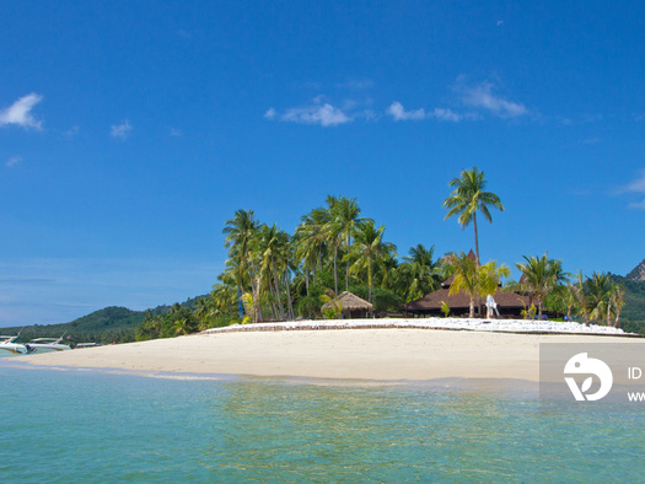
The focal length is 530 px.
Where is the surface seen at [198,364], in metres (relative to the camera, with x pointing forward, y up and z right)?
(21.19, -4.81, -4.86)

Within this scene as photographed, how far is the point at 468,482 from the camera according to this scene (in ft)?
18.3

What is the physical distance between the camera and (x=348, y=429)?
8.22 metres

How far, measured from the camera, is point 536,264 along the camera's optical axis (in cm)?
4221

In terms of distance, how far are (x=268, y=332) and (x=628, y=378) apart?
73.6 feet

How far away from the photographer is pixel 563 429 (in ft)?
26.1

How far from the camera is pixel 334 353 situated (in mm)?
21370

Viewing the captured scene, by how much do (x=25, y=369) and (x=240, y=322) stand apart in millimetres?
29686

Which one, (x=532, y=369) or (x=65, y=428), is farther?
(x=532, y=369)

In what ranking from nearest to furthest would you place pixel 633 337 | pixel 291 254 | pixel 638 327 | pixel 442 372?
pixel 442 372
pixel 633 337
pixel 291 254
pixel 638 327

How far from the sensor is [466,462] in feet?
20.6

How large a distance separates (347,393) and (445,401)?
242cm

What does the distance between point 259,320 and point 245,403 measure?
128ft

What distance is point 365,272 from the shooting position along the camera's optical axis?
53704 millimetres

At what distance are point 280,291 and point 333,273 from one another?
20.6 ft

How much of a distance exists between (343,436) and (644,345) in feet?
67.2

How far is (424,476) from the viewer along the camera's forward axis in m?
5.83

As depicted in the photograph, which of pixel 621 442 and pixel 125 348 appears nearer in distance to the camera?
pixel 621 442

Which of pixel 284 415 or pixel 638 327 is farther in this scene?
pixel 638 327

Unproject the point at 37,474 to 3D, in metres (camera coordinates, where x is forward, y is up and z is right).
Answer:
(6.42, -2.74, -3.34)

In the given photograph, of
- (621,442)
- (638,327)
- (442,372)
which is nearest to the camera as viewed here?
(621,442)

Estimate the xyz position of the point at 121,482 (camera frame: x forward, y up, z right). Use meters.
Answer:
(6.03, -2.67, -2.23)

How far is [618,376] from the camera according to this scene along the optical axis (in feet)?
44.4
